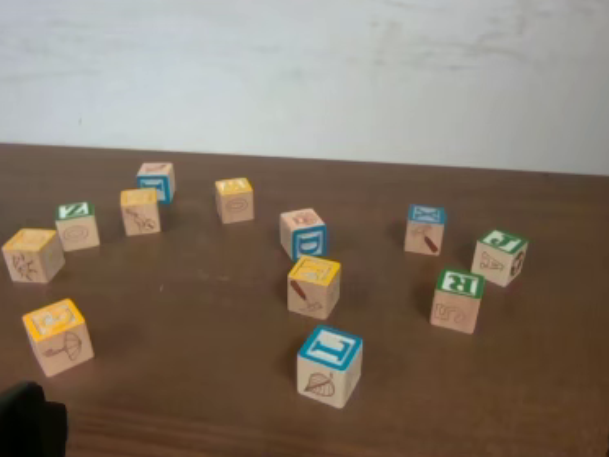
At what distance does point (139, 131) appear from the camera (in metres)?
0.657

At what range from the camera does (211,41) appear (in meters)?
0.591

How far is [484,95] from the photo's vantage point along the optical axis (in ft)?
1.942

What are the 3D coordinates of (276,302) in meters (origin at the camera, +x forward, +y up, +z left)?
(0.401, -0.056, 0.021)

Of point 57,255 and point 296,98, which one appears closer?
point 57,255

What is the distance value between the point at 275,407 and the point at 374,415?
2.29 inches

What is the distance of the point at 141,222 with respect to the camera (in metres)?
0.483

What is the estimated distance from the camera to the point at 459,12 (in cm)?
54.9

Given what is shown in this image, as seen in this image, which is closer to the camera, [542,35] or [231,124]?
[542,35]

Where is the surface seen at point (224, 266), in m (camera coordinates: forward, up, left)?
(0.443, -0.032, 0.067)

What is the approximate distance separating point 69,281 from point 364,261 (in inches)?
9.46

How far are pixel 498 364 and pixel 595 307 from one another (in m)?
0.113

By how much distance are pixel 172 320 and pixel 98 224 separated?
0.171 m

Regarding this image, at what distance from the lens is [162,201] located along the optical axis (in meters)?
0.540

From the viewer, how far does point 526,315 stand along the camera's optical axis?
0.391m

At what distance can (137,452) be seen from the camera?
283mm

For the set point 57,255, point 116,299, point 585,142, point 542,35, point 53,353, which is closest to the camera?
point 53,353

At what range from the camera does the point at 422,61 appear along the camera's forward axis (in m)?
0.579

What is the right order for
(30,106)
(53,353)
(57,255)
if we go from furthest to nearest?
(30,106), (57,255), (53,353)

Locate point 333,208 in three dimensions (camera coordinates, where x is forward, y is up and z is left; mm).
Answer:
(539, 21, -30)

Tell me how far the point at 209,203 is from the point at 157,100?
0.175 m

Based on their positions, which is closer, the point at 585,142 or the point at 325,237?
the point at 325,237

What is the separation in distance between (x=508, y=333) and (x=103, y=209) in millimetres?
388
